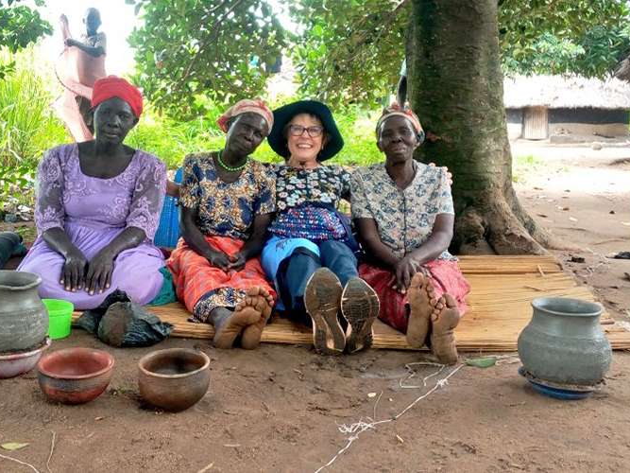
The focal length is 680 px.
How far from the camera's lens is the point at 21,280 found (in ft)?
9.31

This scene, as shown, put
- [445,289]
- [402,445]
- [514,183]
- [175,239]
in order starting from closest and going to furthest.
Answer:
[402,445] < [445,289] < [175,239] < [514,183]

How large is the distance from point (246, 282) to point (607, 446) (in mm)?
1897

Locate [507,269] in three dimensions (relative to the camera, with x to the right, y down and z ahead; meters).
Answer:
(1.32, 0.22, 4.74)

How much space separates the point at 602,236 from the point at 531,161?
795cm

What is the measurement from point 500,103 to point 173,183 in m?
2.64

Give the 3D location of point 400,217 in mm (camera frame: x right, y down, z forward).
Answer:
(491, -111, 3940)

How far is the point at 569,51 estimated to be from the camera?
16122 mm

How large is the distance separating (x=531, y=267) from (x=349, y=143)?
22.9ft

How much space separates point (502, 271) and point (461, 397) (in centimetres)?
199

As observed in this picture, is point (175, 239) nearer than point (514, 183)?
Yes

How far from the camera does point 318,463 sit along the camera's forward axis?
7.51ft

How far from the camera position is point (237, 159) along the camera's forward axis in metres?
3.99

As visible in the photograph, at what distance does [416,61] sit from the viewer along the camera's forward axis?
533 cm

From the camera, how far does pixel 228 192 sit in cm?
399

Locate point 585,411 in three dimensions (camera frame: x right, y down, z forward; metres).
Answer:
(1.08, 0.70, 2.79)

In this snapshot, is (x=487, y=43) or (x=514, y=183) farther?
(x=514, y=183)

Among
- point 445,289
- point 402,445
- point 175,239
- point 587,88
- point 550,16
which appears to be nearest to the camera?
point 402,445

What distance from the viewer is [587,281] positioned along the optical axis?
4991mm

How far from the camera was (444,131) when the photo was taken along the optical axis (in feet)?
17.1

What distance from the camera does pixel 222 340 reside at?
3.26m

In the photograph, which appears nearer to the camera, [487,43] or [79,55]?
[487,43]

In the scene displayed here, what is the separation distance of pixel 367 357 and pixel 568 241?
3.74 meters
